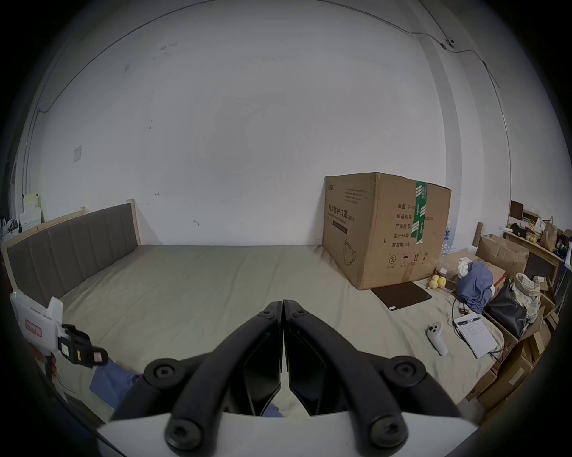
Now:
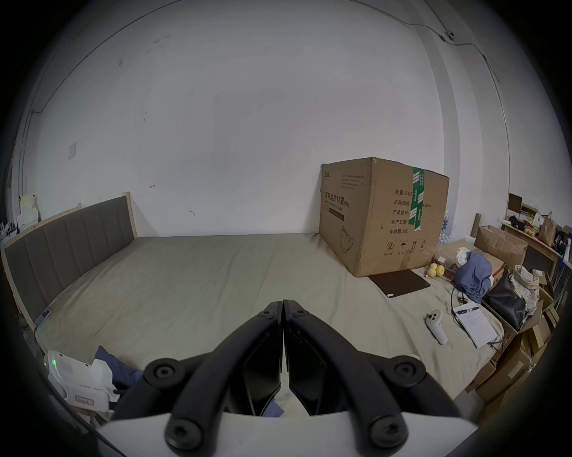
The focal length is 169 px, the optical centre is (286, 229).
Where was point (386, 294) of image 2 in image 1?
[388, 307]
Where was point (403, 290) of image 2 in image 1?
[405, 302]
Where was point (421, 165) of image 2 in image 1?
[423, 178]
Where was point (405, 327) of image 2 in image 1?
[406, 339]
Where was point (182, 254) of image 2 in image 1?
[186, 264]
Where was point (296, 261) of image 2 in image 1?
[300, 274]
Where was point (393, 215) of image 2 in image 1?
[395, 229]
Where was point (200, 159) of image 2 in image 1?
[205, 169]
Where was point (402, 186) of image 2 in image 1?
[405, 200]
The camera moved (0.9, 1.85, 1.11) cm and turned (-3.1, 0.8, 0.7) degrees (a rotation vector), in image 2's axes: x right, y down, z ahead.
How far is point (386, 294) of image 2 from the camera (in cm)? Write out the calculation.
Match in image 1: (388, 307)
Lens distortion: too large to triangulate
Estimated depth ≈ 53.8 cm
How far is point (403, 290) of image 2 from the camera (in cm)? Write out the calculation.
Match in image 1: (405, 302)
Lens distortion: too large to triangulate
Estimated depth ≈ 55.0 cm
